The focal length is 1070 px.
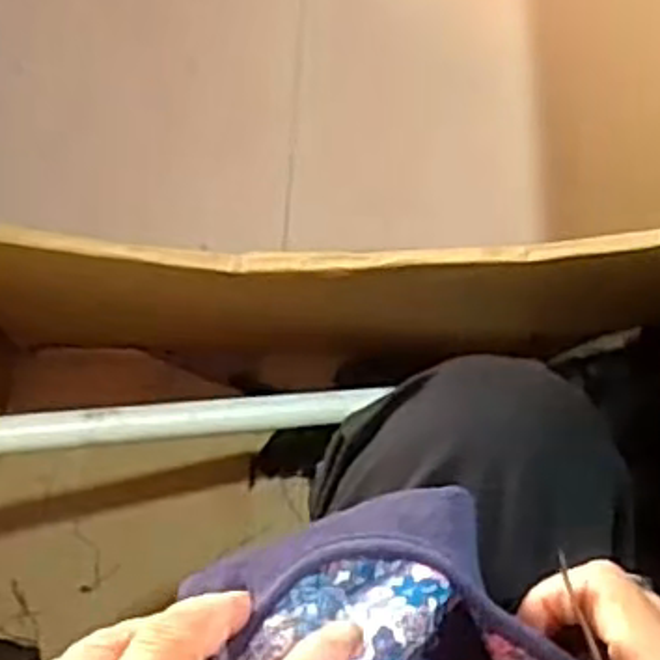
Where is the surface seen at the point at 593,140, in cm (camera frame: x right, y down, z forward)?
(24.2, -17.2, 98.2)

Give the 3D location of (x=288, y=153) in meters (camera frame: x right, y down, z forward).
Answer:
(-0.038, -0.165, 1.048)

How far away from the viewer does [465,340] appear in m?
0.85

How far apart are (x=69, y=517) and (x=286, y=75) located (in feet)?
1.57

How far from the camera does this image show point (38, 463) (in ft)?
3.00

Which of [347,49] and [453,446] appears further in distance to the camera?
[347,49]

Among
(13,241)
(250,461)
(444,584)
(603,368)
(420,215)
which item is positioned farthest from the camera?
(420,215)

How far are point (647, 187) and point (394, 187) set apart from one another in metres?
0.23

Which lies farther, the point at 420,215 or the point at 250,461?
the point at 420,215

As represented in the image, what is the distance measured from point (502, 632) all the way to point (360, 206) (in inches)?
27.25

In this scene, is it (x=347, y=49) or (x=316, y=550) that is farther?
(x=347, y=49)

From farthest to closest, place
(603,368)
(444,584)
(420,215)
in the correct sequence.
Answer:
(420,215) → (603,368) → (444,584)

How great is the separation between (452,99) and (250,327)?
0.34 m

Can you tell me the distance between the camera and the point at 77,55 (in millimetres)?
1103

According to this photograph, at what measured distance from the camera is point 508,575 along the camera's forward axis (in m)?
0.41

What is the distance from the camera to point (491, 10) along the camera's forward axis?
107.9cm

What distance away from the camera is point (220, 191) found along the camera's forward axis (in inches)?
40.63

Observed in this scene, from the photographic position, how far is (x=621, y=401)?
2.612 ft

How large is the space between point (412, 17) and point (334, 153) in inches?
6.70

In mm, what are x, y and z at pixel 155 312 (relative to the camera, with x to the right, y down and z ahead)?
(-128, -12, 821)

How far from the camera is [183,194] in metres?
1.03

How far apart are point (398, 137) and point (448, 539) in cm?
72.4

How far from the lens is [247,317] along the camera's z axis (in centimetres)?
83.8
